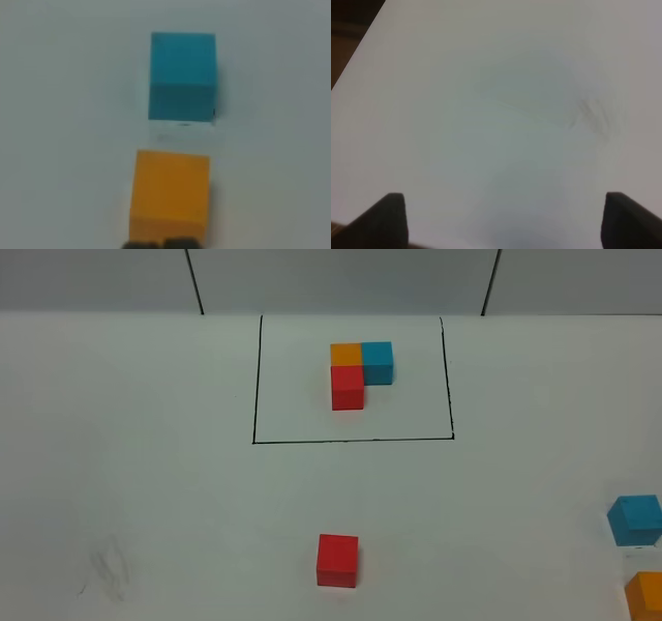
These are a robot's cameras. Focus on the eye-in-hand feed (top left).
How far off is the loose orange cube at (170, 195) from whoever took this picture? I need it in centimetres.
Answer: 36.1 centimetres
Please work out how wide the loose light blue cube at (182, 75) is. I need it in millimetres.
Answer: 40 millimetres
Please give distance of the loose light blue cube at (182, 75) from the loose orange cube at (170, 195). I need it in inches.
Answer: 3.2 inches
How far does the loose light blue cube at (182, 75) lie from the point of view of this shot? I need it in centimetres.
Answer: 40.8 centimetres
